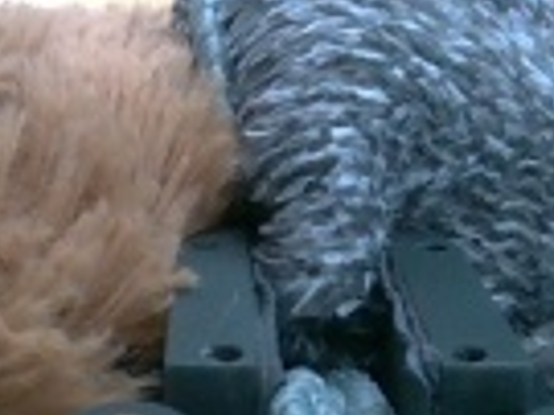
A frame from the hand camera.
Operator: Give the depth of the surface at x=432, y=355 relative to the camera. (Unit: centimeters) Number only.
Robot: 8.6
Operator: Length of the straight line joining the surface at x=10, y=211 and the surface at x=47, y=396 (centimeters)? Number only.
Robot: 2.1
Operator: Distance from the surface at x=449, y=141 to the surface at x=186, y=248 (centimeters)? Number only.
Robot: 3.9
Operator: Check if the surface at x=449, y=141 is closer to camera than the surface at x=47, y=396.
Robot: nope
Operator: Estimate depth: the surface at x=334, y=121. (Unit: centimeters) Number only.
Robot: 11.5
